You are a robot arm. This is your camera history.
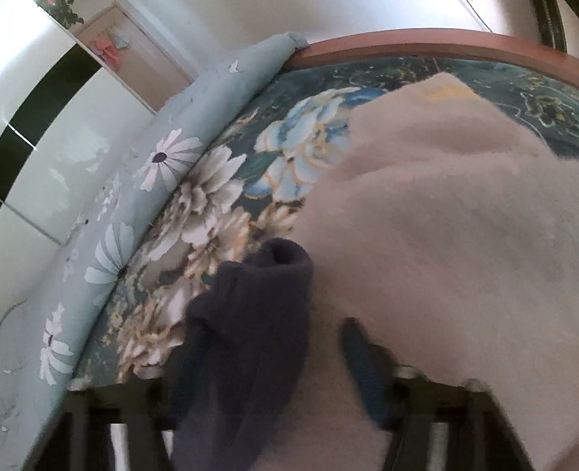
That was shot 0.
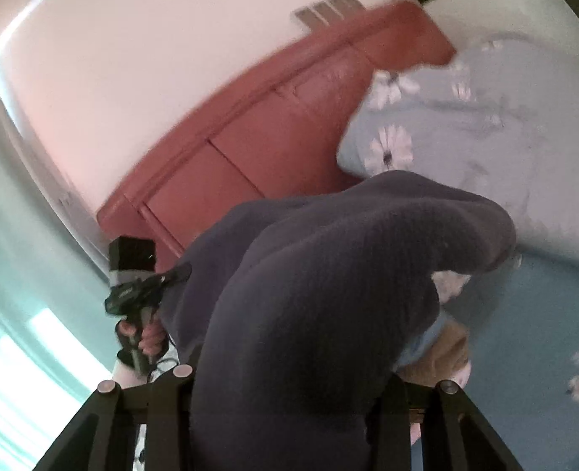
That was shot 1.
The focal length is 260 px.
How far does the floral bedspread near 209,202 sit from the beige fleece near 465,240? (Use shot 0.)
approximately 30.7 centimeters
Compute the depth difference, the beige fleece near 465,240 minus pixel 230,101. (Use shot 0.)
approximately -33.5 centimeters
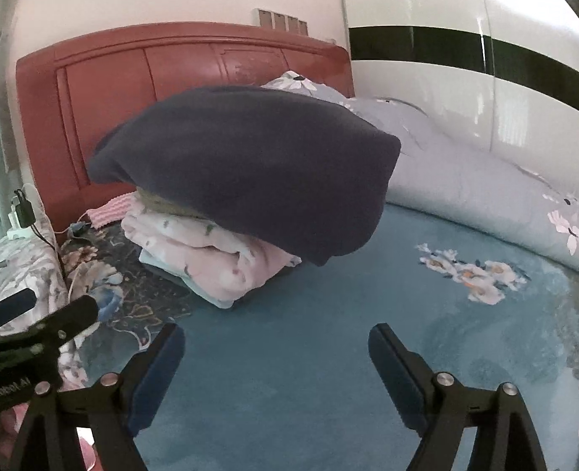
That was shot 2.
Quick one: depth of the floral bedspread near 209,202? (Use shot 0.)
approximately 33.5 centimeters
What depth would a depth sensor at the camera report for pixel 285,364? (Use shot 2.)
approximately 24.7 centimeters
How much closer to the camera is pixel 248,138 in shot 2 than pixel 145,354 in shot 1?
9.9 centimeters
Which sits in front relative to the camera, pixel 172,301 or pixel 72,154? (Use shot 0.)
pixel 172,301
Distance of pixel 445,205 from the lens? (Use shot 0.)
approximately 10.6 centimeters
